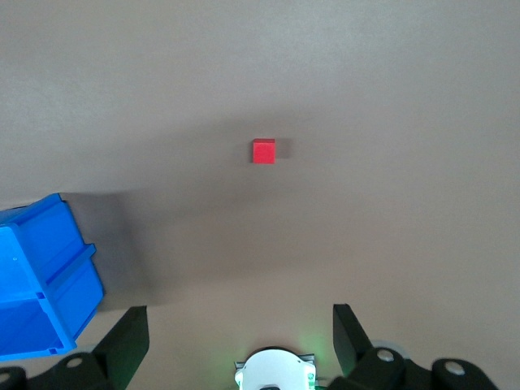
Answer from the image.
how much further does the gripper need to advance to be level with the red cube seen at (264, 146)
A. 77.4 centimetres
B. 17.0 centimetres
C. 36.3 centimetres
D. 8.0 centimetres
C.
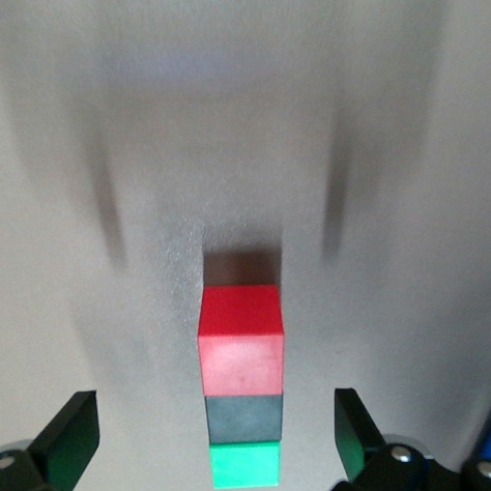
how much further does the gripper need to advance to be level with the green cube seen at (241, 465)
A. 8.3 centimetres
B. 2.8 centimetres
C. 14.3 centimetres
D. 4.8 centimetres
B.
